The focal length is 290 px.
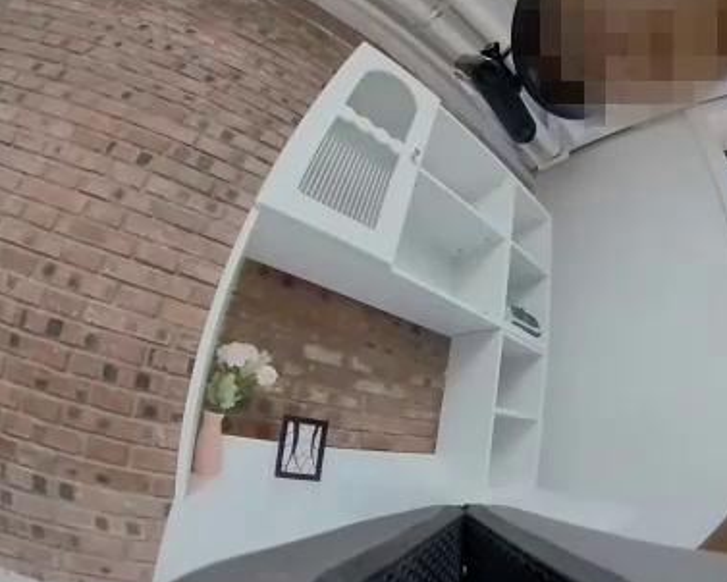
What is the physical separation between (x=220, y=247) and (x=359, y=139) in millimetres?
469

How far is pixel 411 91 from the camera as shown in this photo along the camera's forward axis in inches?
34.40

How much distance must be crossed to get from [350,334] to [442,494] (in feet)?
2.020

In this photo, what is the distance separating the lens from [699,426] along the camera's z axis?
0.479 metres

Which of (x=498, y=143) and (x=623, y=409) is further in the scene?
(x=498, y=143)

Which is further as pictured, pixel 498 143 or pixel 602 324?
pixel 498 143

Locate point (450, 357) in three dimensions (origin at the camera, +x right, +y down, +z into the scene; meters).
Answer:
(0.308, 0.239, 1.004)

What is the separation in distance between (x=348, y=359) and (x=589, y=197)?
1.565m

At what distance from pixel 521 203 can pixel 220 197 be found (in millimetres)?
1121

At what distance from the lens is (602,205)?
123.4 cm

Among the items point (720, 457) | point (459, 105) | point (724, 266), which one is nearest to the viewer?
point (720, 457)

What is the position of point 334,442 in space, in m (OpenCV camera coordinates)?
(-0.109, 0.450, 0.833)

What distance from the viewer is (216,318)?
20.10 inches

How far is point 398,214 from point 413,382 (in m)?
0.596

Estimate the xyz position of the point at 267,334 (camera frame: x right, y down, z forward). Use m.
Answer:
(-0.274, 0.114, 0.847)

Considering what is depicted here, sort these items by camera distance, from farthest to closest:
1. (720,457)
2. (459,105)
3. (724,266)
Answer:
(459,105) > (724,266) > (720,457)

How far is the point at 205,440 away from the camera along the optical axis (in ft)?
1.956

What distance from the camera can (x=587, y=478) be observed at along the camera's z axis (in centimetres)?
75.2

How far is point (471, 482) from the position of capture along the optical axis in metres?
0.703

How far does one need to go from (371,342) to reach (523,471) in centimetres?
73.2

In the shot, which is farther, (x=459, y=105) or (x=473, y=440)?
(x=459, y=105)

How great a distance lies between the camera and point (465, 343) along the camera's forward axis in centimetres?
96.0

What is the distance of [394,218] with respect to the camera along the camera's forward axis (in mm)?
715
